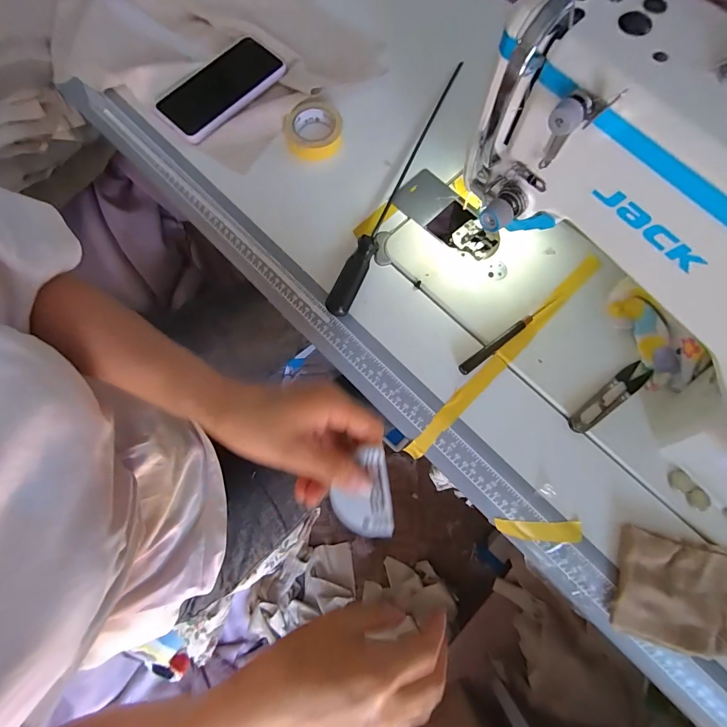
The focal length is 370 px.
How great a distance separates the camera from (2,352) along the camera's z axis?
0.22 metres

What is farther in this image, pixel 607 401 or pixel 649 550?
pixel 607 401

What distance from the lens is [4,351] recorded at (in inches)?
8.77

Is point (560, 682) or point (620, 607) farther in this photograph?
point (560, 682)

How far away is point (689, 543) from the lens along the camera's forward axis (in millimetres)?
326

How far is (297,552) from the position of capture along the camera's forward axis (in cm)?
99.8

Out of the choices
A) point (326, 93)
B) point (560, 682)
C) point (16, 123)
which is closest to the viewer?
point (326, 93)

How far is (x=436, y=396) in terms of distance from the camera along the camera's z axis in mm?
373

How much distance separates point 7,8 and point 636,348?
883 millimetres

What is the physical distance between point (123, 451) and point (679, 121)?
49.6cm

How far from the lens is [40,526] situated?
0.704 ft

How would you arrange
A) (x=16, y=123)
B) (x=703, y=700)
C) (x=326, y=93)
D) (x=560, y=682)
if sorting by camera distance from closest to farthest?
(x=703, y=700) → (x=326, y=93) → (x=16, y=123) → (x=560, y=682)

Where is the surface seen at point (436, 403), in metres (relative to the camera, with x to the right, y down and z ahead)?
(0.073, 0.040, 0.372)

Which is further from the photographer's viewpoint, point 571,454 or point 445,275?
point 445,275

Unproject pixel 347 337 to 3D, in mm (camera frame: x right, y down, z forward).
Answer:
(-17, -28, 394)

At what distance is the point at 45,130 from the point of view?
1.732 feet

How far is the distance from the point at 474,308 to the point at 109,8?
0.64m

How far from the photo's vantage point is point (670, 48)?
0.638ft

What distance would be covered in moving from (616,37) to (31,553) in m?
0.43

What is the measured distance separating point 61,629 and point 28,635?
2.2 cm

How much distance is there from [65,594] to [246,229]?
35.9 centimetres

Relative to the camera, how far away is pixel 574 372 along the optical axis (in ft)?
1.23

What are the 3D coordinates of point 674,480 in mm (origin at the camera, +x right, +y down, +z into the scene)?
(291, 109, 349)
